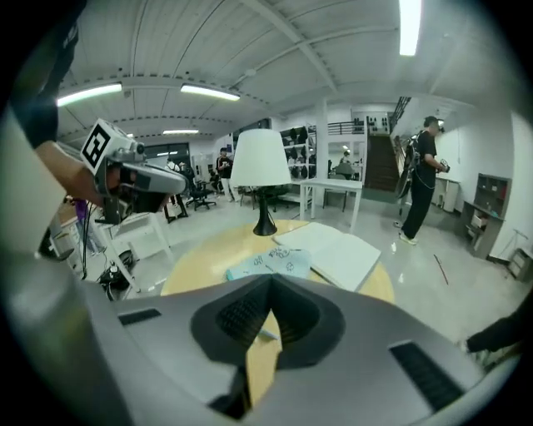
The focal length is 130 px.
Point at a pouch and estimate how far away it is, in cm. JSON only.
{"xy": [271, 265], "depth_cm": 26.1}
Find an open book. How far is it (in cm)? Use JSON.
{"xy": [334, 254], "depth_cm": 33.3}
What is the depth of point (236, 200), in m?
3.620
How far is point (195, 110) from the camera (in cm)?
271.9
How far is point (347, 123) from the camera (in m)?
3.375
